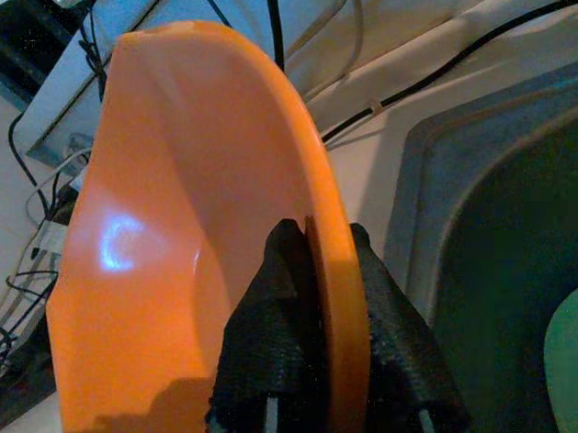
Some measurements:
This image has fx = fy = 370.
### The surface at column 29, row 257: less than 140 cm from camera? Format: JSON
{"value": true}

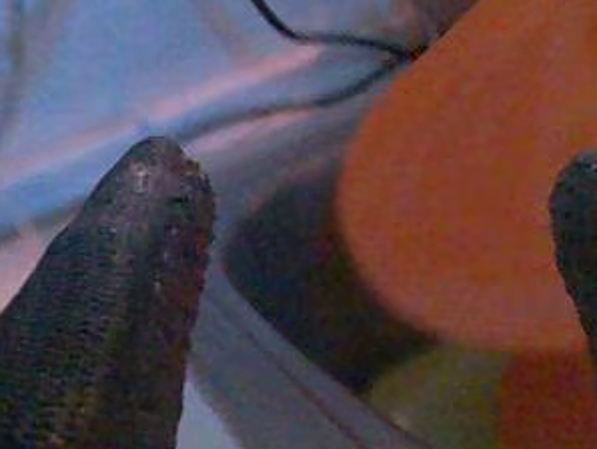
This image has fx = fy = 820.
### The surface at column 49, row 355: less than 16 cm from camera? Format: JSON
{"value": true}

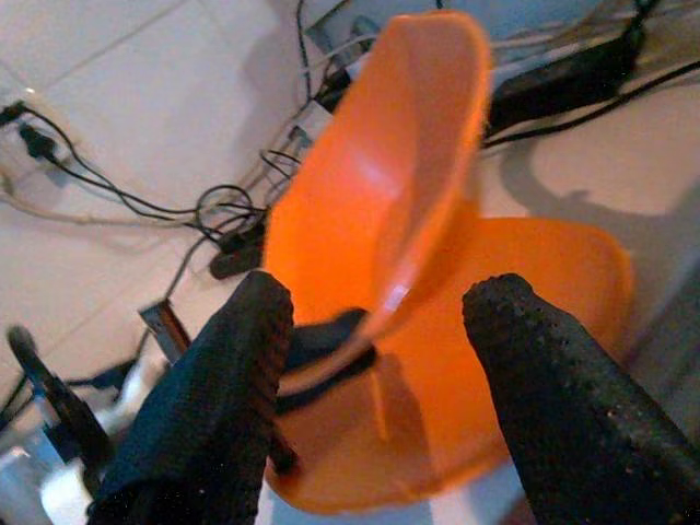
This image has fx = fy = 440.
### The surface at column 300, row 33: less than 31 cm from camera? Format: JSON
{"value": false}

